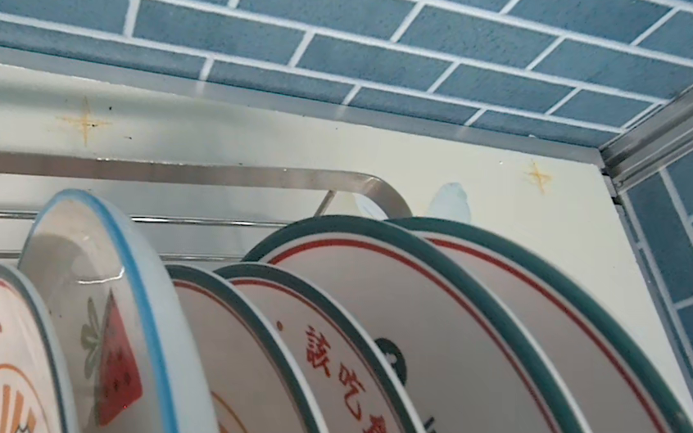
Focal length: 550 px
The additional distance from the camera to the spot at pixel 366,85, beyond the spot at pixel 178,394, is 38.8 cm.
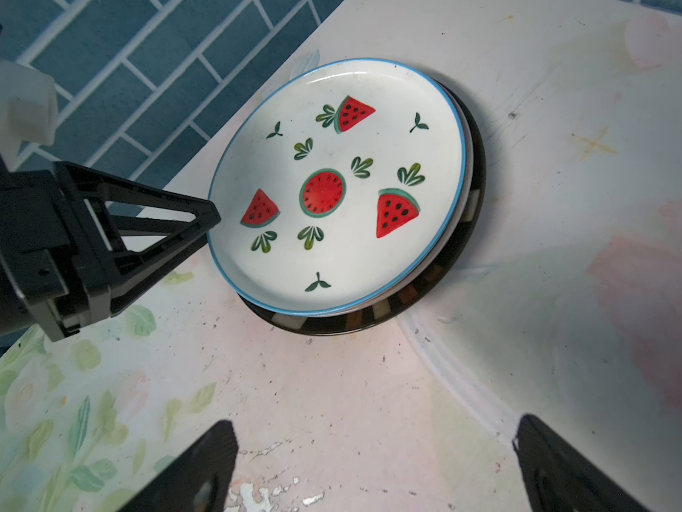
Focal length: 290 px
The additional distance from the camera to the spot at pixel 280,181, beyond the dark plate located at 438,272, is 7.8 cm.
